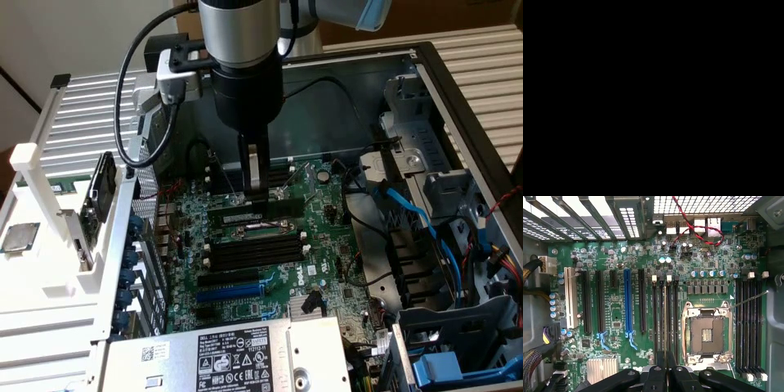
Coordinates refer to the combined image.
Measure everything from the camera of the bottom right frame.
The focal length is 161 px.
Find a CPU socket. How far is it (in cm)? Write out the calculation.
Position in the image: (707, 334)
Edges: (681, 336), (732, 335)
Size in pixels = sqrt((732 - 681)**2 + (336 - 335)**2) = 51 px
Physical size ~ 7.7 cm
Depth = focal length * physical size / size in pixels = 161 * 7.7 / 51 = 24.3 cm
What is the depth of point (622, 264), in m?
0.236
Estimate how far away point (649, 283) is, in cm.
23.7
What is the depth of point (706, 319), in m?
0.240
